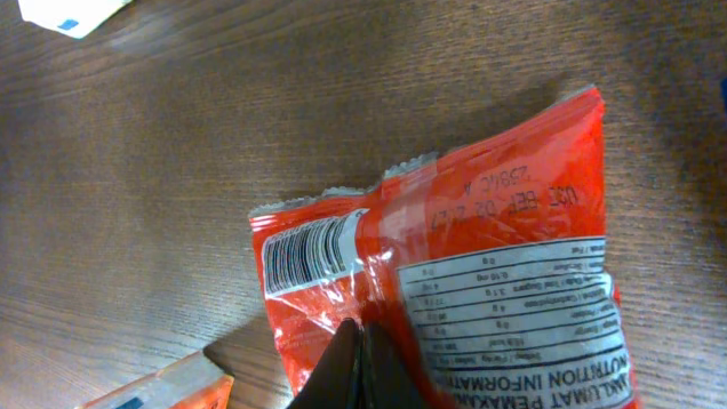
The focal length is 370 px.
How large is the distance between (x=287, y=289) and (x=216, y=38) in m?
0.109

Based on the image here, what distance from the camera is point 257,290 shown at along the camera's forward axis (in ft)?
0.493

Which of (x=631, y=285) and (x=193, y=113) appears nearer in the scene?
(x=631, y=285)

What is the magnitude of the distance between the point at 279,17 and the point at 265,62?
17 mm

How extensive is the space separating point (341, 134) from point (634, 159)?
0.268ft

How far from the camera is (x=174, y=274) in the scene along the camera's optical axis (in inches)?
7.01

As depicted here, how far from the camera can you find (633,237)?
0.087 meters

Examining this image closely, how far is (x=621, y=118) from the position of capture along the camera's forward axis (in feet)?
0.283

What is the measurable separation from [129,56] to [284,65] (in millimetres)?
104

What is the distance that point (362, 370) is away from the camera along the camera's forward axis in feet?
0.246

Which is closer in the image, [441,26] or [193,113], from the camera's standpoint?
[441,26]

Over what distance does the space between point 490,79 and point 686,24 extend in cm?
4.1

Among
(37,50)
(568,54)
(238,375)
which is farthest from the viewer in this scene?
(37,50)

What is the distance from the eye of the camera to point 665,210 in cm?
8.4

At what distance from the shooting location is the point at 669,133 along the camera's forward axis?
0.270 feet

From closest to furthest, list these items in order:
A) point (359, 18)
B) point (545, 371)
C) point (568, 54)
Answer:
point (545, 371)
point (568, 54)
point (359, 18)

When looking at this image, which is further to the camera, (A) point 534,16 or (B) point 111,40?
(B) point 111,40

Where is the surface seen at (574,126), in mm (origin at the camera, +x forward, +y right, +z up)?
(78, 45, 17)

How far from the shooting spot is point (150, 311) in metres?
0.191

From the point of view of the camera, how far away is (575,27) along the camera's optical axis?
89 millimetres

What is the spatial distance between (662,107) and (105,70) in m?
0.240

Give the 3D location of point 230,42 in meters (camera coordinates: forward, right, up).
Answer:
(0.148, -0.054, 0.065)

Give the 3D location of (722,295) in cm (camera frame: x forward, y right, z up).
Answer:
(8.0, 7.7, -2.0)
